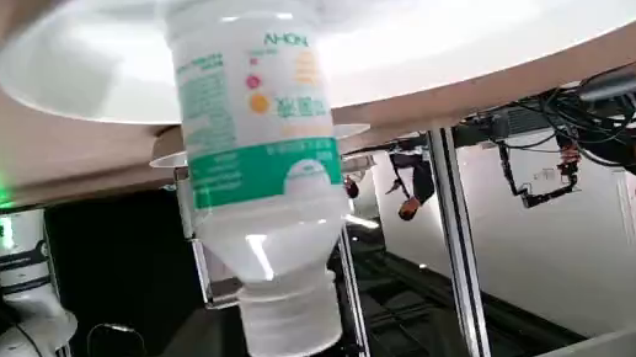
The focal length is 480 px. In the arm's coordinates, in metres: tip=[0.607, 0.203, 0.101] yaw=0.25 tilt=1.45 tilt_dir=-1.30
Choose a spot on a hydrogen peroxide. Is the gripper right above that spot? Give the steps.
Hydrogen peroxide: at (258, 179)
Going straight down, the gripper lands at: (327, 326)
Offset right in the picture ≈ -0.007 m
Offset up in the picture ≈ 0.026 m
Picture right, in the arm's axes = (cos(yaw), sin(yaw)) = (cos(0.25), sin(0.25)) = (0.969, 0.247)
Picture up, in the arm's axes = (-sin(yaw), cos(yaw)) = (-0.247, 0.969)
Move = offset right · picture right + offset up · picture up = -0.007 · (0.969, 0.247) + 0.026 · (-0.247, 0.969) = (-0.013, 0.023) m
Target = tip + move = (0.607, 0.203) + (-0.013, 0.023) = (0.594, 0.226) m
Length of the move = √((-0.013)² + 0.023²) = 0.026 m
Lined up (within 0.02 m)? 0.026 ≥ 0.02, so no
